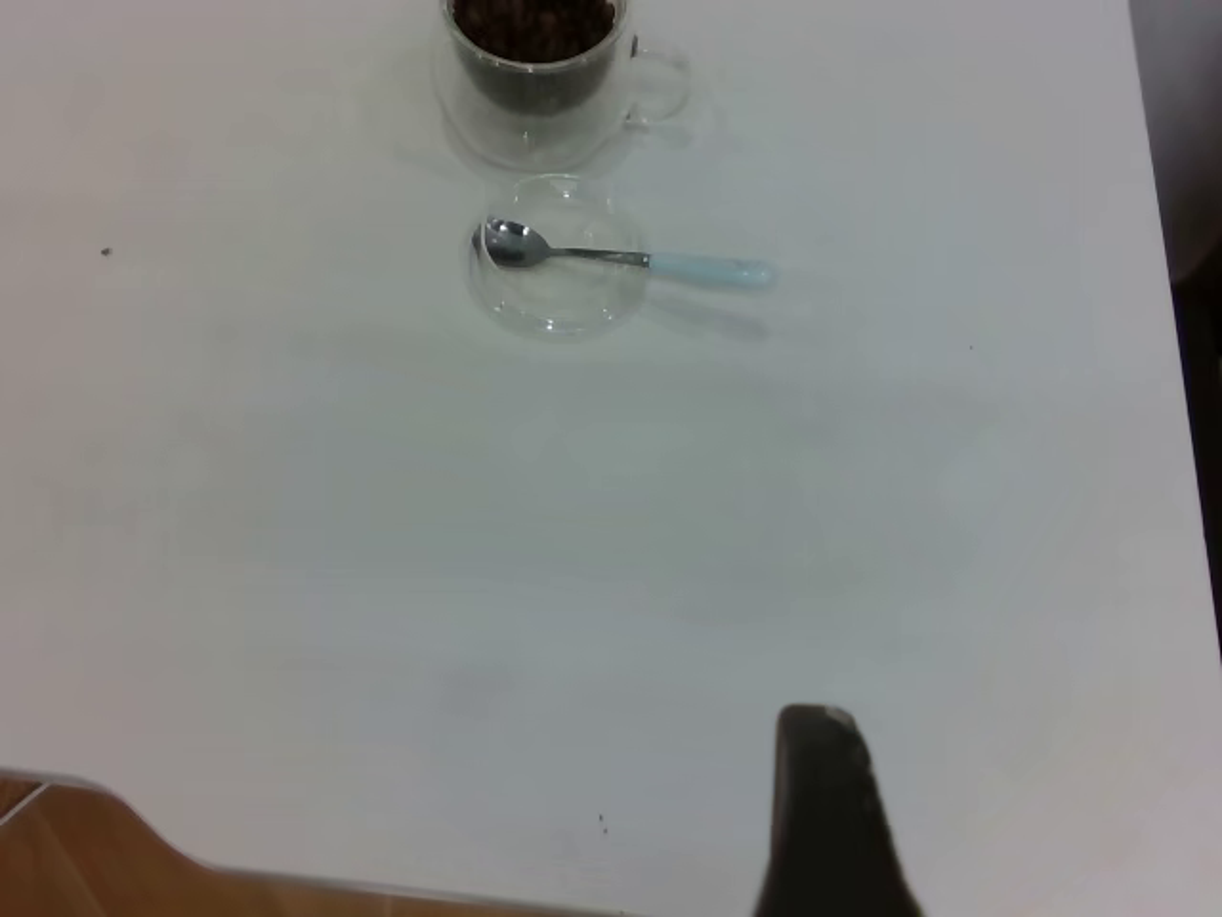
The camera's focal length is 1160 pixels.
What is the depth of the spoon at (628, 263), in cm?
56.2
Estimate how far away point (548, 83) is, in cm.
53.1
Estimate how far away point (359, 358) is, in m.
0.53
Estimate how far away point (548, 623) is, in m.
0.48
